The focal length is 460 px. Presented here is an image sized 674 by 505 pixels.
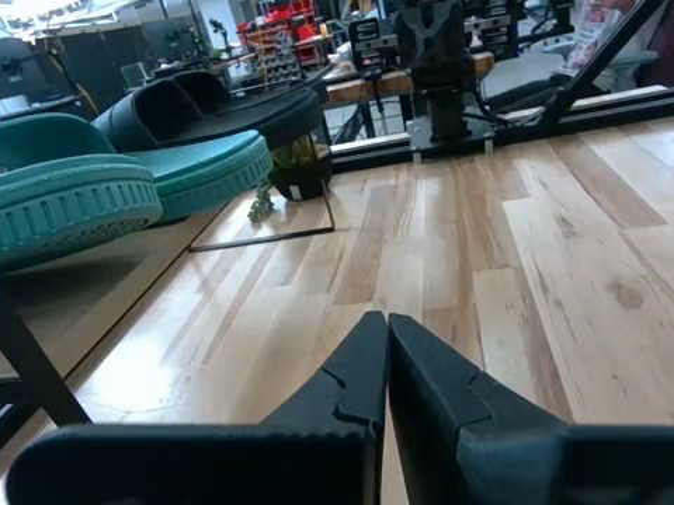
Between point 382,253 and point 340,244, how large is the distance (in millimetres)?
63

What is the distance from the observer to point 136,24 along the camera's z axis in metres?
4.620

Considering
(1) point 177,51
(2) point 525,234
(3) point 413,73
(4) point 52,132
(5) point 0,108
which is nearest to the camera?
(4) point 52,132

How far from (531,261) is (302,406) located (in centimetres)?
38.7

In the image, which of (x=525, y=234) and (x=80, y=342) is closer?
(x=80, y=342)

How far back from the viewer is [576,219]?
0.450 meters

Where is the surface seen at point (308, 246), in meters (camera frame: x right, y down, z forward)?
(-0.034, -0.007, 0.550)

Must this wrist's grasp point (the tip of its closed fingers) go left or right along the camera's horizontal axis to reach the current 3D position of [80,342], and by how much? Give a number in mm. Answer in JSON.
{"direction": "left", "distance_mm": 116}

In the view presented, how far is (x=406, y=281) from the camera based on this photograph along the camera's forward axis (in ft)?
1.402

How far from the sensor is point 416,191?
0.616 m

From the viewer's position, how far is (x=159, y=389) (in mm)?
377

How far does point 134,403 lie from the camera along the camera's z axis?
1.207 ft

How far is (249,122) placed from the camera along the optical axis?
1.082 feet

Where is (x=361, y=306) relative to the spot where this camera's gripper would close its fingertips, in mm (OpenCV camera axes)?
(9, 29, 301)

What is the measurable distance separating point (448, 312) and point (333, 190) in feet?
1.222

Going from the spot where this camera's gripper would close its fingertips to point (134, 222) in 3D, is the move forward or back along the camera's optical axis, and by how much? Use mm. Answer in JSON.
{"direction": "forward", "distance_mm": 83}

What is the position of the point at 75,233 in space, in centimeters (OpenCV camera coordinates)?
(-9.6, -0.7, 16.8)

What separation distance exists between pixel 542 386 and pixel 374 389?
258mm

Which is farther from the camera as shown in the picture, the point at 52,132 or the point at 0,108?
the point at 0,108

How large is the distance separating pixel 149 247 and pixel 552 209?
1.344 feet

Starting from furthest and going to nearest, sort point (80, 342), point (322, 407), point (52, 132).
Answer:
point (52, 132) → point (80, 342) → point (322, 407)

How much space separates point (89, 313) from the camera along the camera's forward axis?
189 millimetres

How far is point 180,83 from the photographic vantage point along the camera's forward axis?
427 mm

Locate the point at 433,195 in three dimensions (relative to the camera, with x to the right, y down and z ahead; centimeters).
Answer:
(12.6, -7.4, 59.2)

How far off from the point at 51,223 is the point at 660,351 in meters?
0.341

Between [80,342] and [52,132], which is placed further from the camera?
[52,132]

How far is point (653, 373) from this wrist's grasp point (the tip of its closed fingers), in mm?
249
